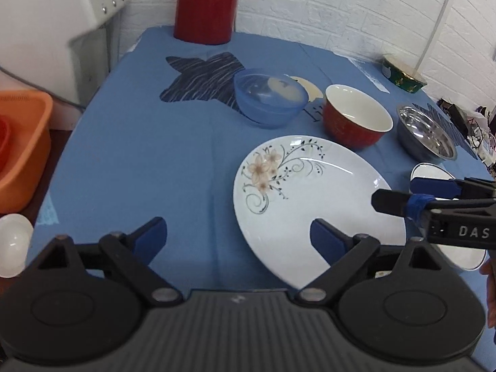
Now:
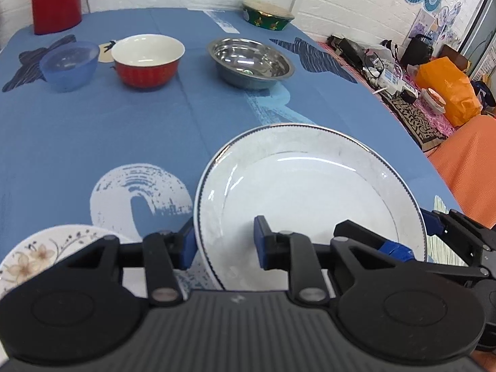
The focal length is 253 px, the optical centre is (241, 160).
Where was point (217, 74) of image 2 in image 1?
[398, 141]
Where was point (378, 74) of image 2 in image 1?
[478, 144]
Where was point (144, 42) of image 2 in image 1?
[345, 94]
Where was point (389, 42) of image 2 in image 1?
[483, 109]
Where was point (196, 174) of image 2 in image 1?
hidden
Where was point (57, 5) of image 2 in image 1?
[212, 14]
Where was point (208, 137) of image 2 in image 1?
hidden
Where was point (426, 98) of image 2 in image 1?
out of view
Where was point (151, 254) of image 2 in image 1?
on the gripper
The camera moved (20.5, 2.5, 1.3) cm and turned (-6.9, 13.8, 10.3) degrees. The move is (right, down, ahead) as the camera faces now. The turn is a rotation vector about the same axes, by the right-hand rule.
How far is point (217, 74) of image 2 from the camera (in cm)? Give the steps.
In image 1: (398, 141)
Lens distortion: too large to triangulate
Estimated depth ≈ 42.0 cm
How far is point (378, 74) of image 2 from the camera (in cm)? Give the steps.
In image 1: (478, 144)
Lens distortion: too large to triangulate
Estimated depth ≈ 86.0 cm
